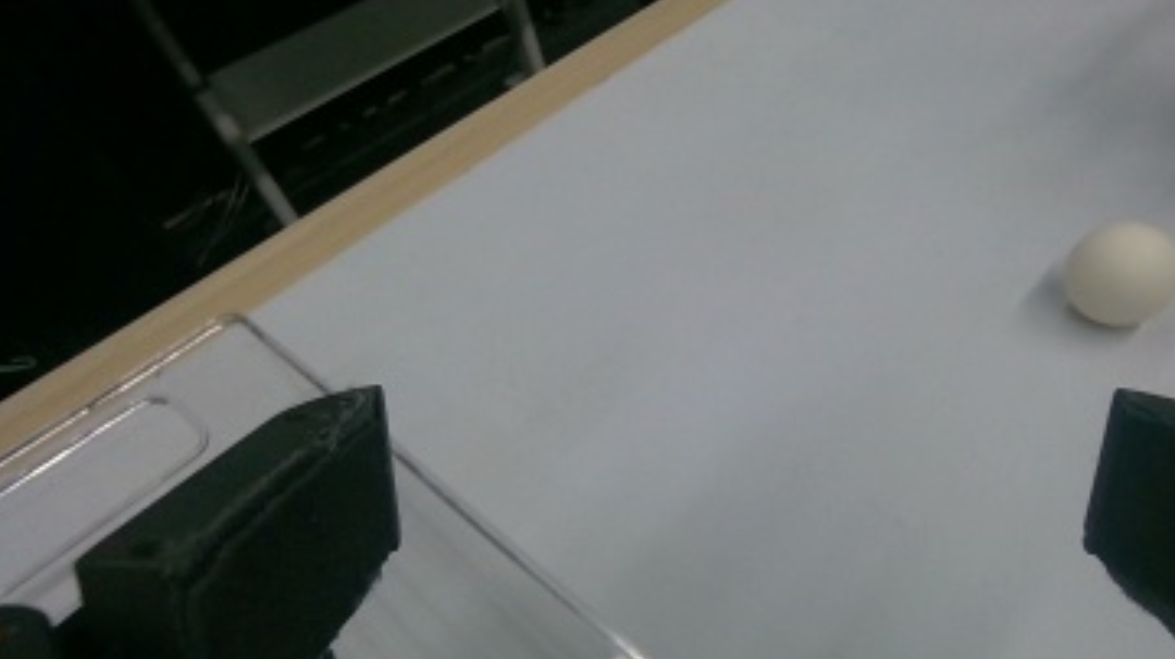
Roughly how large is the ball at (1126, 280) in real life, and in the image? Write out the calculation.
Actual size: about 4.0 cm
Edge pixels: (1090, 231), (1154, 318)
Size in pixels = sqrt((1154 - 1090)^2 + (318 - 231)^2) = 108 px
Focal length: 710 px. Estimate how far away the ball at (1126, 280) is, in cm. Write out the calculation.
Depth = focal length * actual size / size in pixels = 710 * 4.0 / 108 = 26.3 cm
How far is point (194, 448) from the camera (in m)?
0.331
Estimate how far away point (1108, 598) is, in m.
0.221
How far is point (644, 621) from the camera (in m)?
0.240
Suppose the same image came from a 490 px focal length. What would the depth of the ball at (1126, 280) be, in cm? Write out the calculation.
Depth = focal length * actual size / size in pixels = 490 * 4.0 / 108 = 18.1 cm
